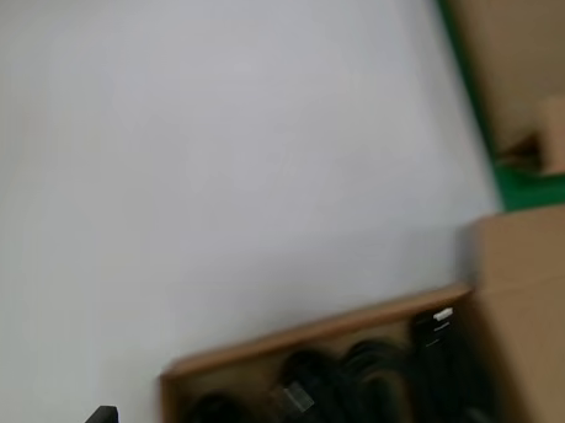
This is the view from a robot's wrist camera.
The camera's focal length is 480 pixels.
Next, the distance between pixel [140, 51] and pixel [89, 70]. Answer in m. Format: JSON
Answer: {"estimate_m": 0.045}
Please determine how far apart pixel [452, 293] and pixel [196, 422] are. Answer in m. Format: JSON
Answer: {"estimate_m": 0.170}
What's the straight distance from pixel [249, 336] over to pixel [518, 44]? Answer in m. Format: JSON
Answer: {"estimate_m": 0.335}
